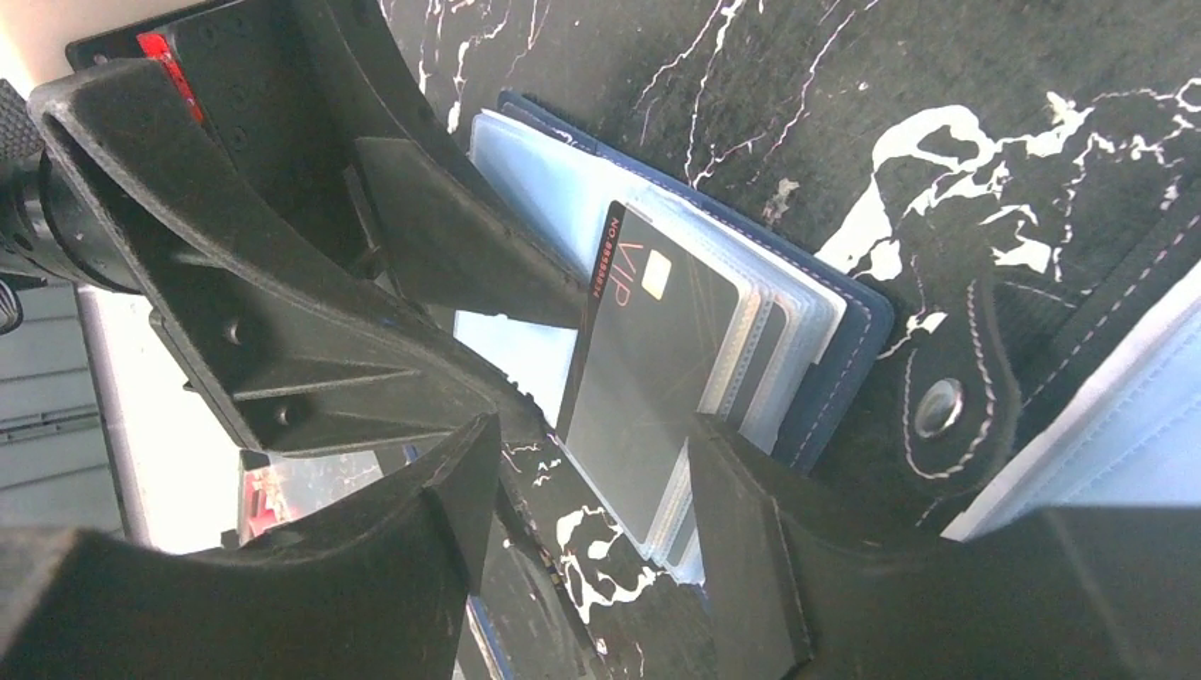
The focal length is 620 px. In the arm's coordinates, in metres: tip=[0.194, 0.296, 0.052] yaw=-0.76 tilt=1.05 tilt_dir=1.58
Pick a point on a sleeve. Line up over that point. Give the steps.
Sleeve: pixel (645, 383)
Going straight down, the gripper lands at: (660, 406)
Error right in the picture ≈ -0.007 m
Error up in the picture ≈ 0.006 m
Picture right, in the arm's axes = (cos(yaw), sin(yaw)) = (cos(-0.76), sin(-0.76)) = (0.725, -0.689)
Picture up, in the arm's axes = (-sin(yaw), cos(yaw)) = (0.689, 0.725)
Move = error right × picture right + error up × picture up = -0.007 × (0.725, -0.689) + 0.006 × (0.689, 0.725) = (-0.001, 0.009) m
Target = tip + move = (0.194, 0.296) + (-0.001, 0.009) = (0.193, 0.305) m
Distance to move = √((-0.001)² + 0.009²) = 0.009 m
Already lined up (within 0.02 m)? 0.009 < 0.02, so yes
